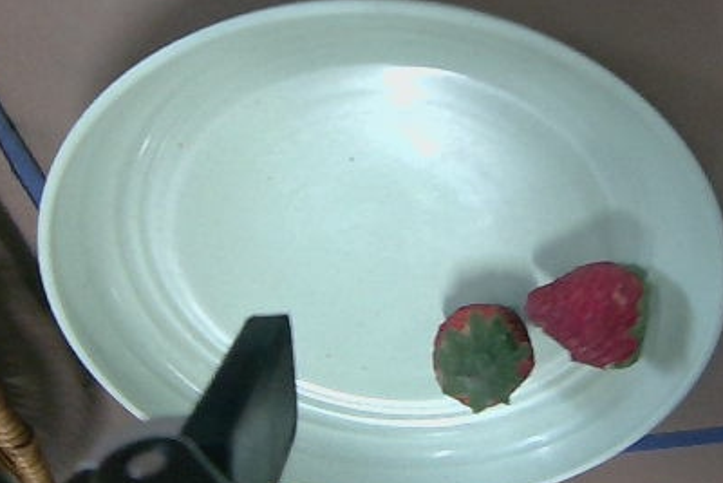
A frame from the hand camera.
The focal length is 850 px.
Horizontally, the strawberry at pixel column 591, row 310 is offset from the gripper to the right.
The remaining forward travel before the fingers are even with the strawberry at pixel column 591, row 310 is 88 millimetres.
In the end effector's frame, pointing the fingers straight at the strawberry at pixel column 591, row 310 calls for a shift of 19 millimetres to the right and 35 millimetres down.
